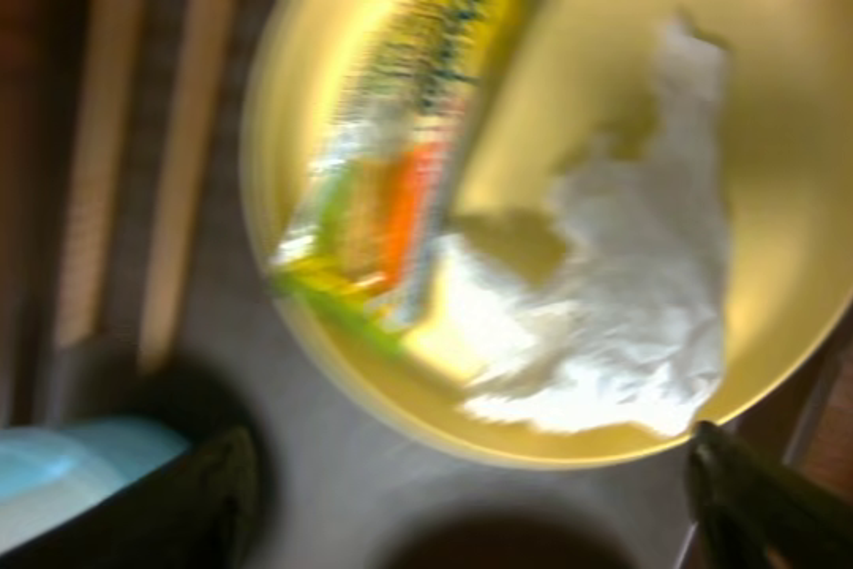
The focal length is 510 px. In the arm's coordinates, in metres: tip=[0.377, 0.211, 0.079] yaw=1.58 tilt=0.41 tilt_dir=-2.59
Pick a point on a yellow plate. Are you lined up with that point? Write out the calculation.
Yellow plate: at (814, 97)
Where the gripper would land: (513, 365)
Gap right in the picture ≈ 0.083 m
Gap up in the picture ≈ 0.082 m
Picture right, in the arm's axes = (cos(yaw), sin(yaw)) = (cos(1.58), sin(1.58)) = (-0.009, 1.000)
Picture up, in the arm's axes = (-sin(yaw), cos(yaw)) = (-1.000, -0.009)
Move = gap right × picture right + gap up × picture up = 0.083 × (-0.009, 1.000) + 0.082 × (-1.000, -0.009) = (-0.083, 0.082) m
Goal = tip + move = (0.377, 0.211) + (-0.083, 0.082) = (0.294, 0.293) m
Length of the move = √((-0.083)² + 0.082²) = 0.117 m
Lined up (within 0.02 m)? 0.117 ≥ 0.02, so no
